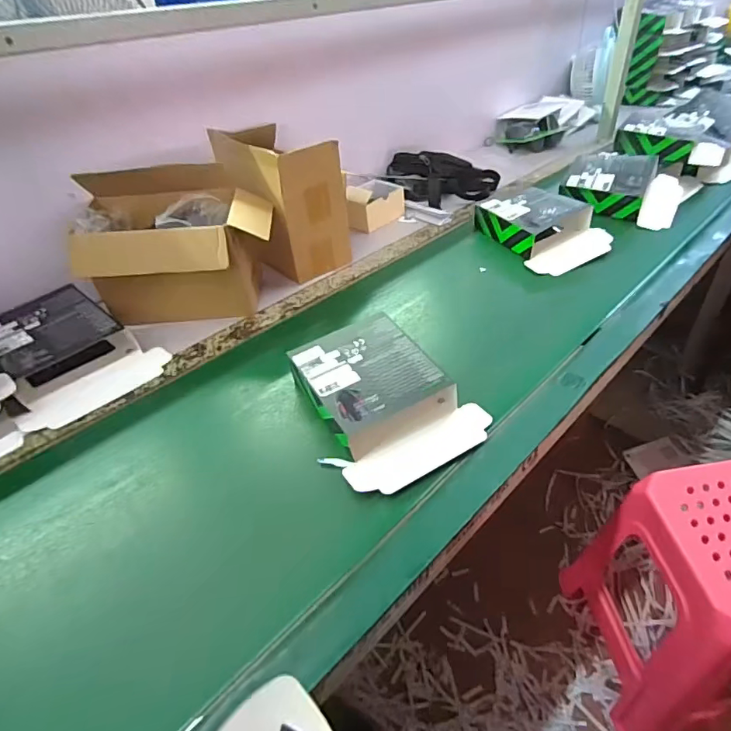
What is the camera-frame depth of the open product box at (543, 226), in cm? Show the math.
Edge pixels: (475, 206), (611, 249)
Physical size across the view ≈ 29.2 cm
Apparent size = √((611 - 475)² + (249 - 206)²) = 143 px
Focal length ≈ 490 px
Distance = focal length × physical size / apparent size = 490 × 29.2 / 143 = 100.1 cm
